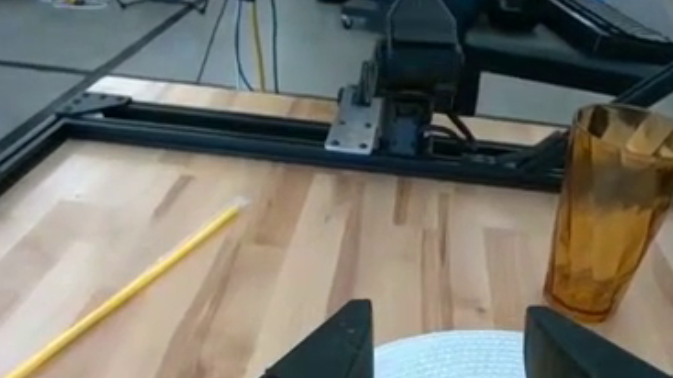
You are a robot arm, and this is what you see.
Going by the picture, should the cup be shifted right or left to make it more off-centre?
a) left
b) right
Answer: b) right
Moving sideways at a steady speed, the cup would exit the picture quickest by heading which way, left or right?
a) right
b) left
Answer: a) right
